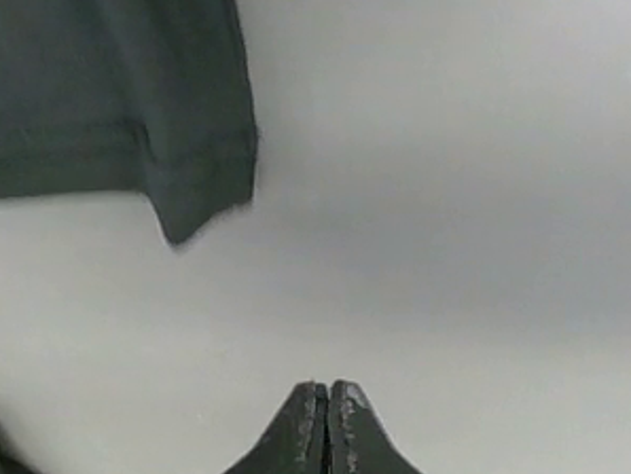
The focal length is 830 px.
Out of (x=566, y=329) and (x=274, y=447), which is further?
(x=566, y=329)

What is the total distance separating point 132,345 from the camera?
0.269 metres

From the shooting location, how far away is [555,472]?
0.262 metres

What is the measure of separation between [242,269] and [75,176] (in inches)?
2.18

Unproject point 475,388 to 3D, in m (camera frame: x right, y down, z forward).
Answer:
(0.048, 0.046, 0.246)

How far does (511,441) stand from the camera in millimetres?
257

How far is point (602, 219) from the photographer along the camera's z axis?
0.200m

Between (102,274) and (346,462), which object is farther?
(102,274)

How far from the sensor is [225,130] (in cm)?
19.7

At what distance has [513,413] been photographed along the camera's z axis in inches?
9.81

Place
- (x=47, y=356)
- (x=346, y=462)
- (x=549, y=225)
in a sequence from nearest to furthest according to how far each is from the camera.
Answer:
(x=346, y=462) < (x=549, y=225) < (x=47, y=356)

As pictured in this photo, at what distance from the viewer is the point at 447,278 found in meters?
0.222

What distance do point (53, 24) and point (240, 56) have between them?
1.63 inches

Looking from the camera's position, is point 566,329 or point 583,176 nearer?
point 583,176

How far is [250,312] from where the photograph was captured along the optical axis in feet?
0.809

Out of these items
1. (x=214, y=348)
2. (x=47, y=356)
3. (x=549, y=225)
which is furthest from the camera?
(x=47, y=356)

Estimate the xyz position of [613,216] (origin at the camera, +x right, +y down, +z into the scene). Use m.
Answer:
(0.072, -0.005, 0.199)

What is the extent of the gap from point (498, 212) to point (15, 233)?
0.464 feet

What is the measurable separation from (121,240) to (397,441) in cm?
11.0

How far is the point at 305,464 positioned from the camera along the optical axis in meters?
0.103

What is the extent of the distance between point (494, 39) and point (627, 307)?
0.083 meters

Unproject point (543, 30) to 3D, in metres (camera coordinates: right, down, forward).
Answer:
(0.048, -0.043, 0.176)

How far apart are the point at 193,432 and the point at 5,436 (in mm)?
84
